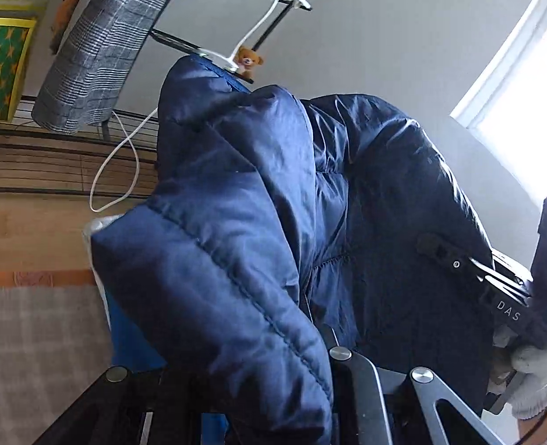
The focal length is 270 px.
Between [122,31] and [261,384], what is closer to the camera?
[261,384]

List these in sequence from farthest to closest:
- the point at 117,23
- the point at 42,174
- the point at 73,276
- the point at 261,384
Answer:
the point at 42,174
the point at 117,23
the point at 73,276
the point at 261,384

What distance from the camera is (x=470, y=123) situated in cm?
72.7

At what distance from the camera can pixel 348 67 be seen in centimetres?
94.0

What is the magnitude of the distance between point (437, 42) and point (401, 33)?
0.151 metres

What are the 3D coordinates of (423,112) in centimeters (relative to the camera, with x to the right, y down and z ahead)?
(51.1, -38.0, 77.0)

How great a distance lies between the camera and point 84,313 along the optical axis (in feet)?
0.738

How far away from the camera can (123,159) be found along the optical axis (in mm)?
933

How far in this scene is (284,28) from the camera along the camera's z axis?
112.2 centimetres

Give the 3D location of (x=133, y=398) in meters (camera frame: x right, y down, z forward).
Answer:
(-0.040, 0.050, 0.058)

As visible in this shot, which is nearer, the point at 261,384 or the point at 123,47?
the point at 261,384

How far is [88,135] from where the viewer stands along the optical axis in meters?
0.587

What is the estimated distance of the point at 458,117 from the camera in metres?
0.725

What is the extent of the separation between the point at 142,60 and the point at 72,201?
59.4 centimetres

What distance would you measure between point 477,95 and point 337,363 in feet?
3.479

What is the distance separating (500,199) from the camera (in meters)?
0.609
